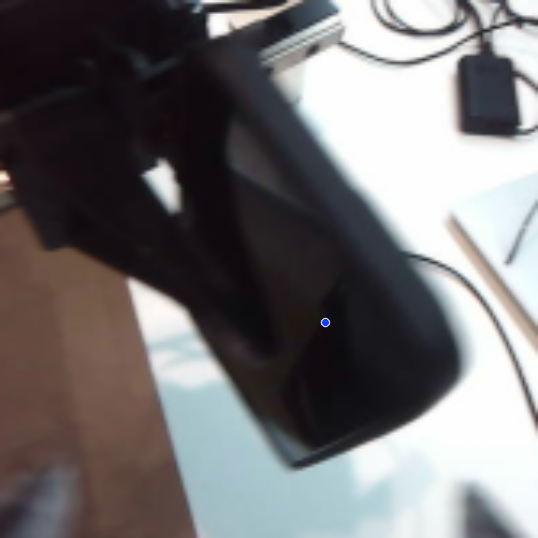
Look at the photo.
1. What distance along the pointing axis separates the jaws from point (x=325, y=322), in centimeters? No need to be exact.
4
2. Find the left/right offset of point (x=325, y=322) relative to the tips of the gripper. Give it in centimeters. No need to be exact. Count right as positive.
+1
